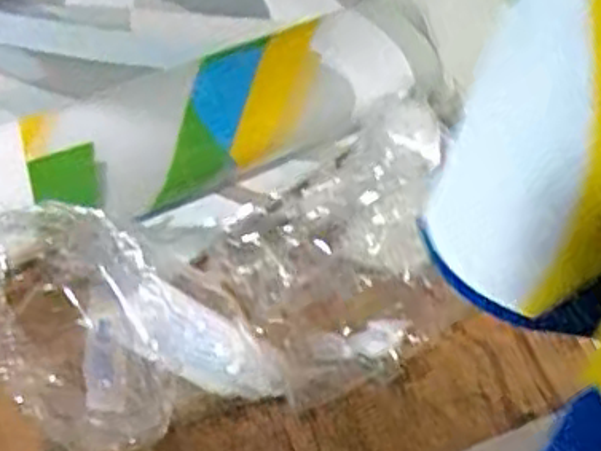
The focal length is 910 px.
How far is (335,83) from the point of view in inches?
35.44

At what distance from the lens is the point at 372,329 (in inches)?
28.23

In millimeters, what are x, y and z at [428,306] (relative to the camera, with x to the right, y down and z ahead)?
(102, 65, 724)

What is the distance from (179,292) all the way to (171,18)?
1.381 feet

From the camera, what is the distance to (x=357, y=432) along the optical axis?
2.125 ft

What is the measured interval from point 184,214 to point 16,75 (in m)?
0.288

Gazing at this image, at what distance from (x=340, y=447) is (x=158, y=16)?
571mm

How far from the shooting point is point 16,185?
2.902 feet

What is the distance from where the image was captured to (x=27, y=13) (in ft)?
3.269

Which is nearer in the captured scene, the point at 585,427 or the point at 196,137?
the point at 585,427

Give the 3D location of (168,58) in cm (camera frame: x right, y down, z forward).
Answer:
(-14.9, -18.8, 102.7)

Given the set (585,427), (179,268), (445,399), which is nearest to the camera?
(585,427)

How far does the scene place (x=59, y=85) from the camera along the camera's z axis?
3.247ft

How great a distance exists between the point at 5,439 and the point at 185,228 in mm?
245

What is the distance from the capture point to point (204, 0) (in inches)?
42.44

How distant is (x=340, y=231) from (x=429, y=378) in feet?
0.459

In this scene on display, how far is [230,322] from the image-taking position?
71.5 cm

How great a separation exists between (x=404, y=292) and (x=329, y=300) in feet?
0.207

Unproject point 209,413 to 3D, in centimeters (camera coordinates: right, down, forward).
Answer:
(-6.4, 13.3, 64.6)

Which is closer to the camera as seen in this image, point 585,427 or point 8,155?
point 585,427

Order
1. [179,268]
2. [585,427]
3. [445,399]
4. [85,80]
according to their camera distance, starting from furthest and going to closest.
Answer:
[85,80] → [179,268] → [445,399] → [585,427]

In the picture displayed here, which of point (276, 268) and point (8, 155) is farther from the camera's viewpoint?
point (8, 155)

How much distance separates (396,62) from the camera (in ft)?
2.998
